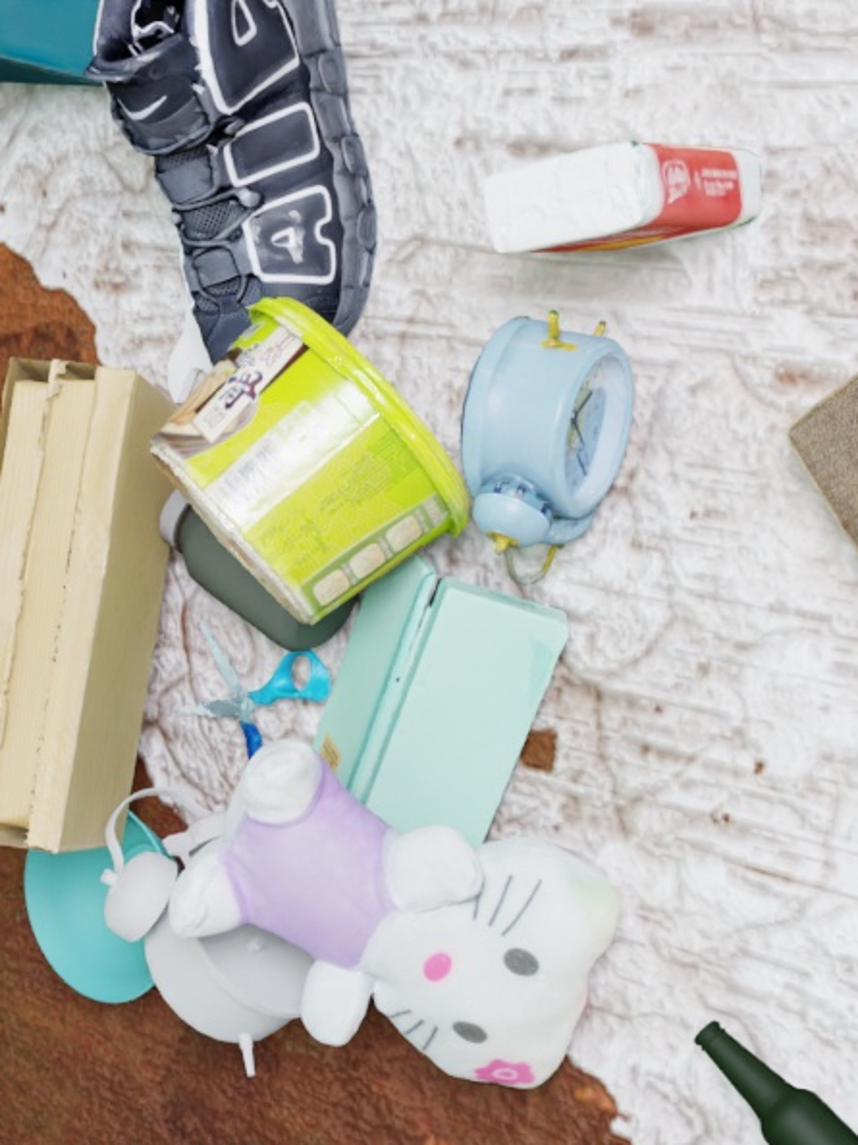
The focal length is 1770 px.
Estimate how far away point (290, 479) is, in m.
0.795
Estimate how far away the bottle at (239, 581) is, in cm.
94.3
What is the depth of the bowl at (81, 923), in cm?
104.1
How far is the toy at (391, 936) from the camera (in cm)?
85.5
